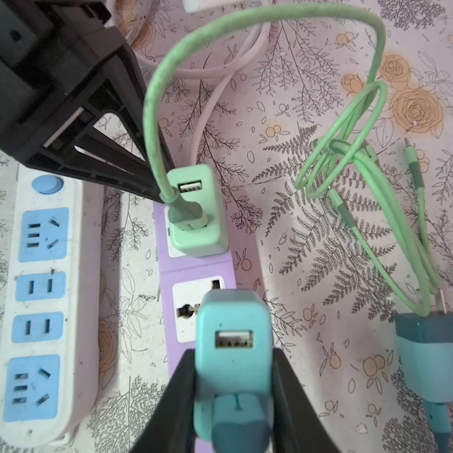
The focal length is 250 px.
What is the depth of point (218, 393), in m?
0.07
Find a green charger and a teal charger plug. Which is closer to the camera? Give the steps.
Green charger: at (205, 240), depth ~ 12.3 cm
Teal charger plug: at (233, 344), depth ~ 8.2 cm
Compare the depths: 8.2 < 12.3
Closer to the camera: teal charger plug
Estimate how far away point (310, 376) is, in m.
0.18
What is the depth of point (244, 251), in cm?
19.8
